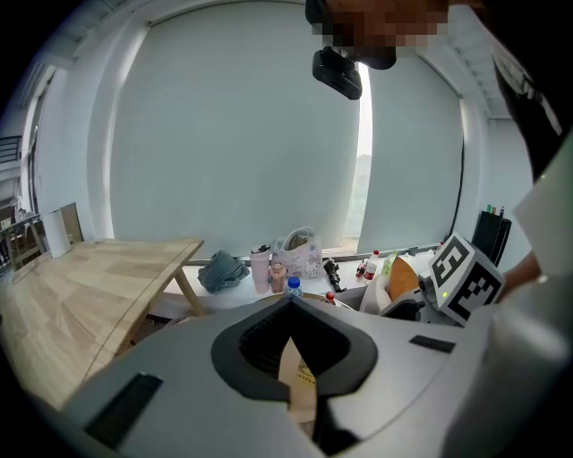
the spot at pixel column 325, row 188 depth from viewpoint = 78.2 centimetres
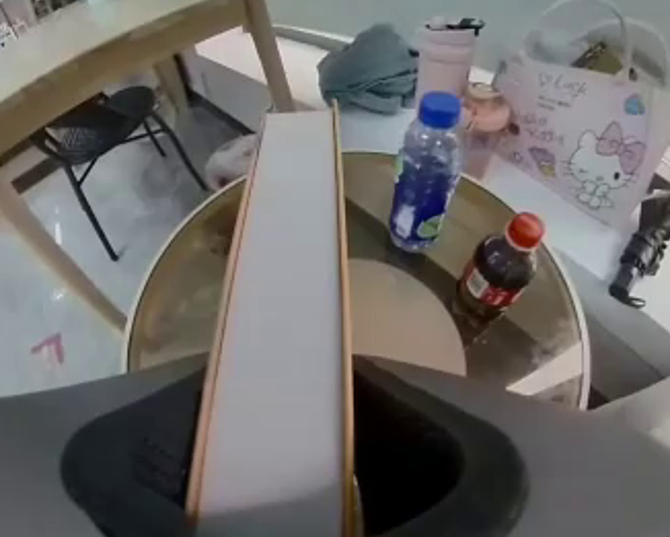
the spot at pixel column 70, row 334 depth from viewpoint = 91.3 centimetres
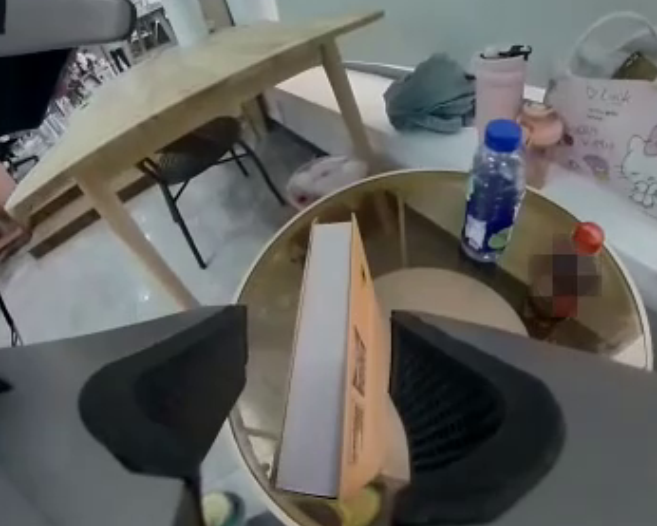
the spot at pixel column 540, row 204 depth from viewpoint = 43.3 centimetres
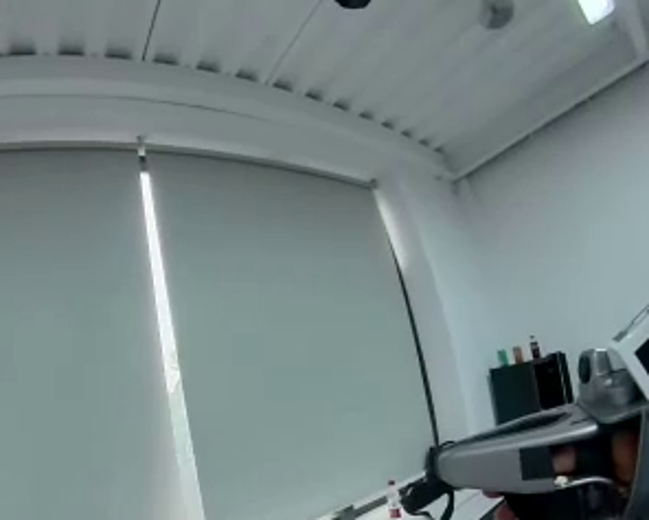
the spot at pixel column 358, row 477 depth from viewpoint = 160.3 centimetres
